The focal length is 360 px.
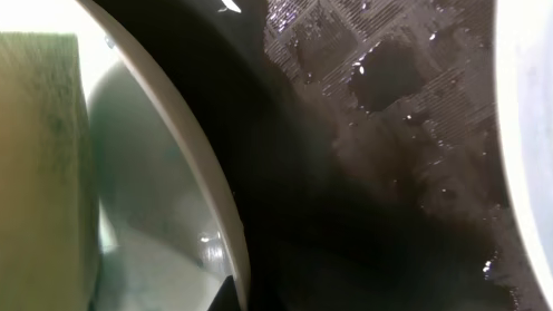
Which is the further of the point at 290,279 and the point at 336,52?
the point at 290,279

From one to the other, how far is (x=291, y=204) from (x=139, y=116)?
45 millimetres

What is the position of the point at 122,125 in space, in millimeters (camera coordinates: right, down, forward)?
(-42, -8, 95)

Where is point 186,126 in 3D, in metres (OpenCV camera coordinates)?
(-0.022, -0.007, 0.088)

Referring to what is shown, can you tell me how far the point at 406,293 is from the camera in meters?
0.081

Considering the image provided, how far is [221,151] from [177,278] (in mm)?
41

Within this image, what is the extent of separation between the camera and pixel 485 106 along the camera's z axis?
0.210 ft

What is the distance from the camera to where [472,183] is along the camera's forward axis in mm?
69

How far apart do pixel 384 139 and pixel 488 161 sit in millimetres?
18

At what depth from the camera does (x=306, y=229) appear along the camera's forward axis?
0.087 metres

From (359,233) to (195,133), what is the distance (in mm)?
45

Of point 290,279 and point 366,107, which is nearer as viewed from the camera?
point 366,107

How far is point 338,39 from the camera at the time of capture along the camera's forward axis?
0.234ft

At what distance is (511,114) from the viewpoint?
63mm

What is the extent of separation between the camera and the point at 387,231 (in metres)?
0.078

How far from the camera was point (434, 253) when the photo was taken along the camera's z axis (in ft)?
0.247

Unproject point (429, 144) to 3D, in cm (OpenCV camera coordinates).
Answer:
(2.8, -0.2, 7.0)

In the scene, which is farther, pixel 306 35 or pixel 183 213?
pixel 183 213

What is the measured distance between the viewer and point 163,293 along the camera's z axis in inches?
4.21
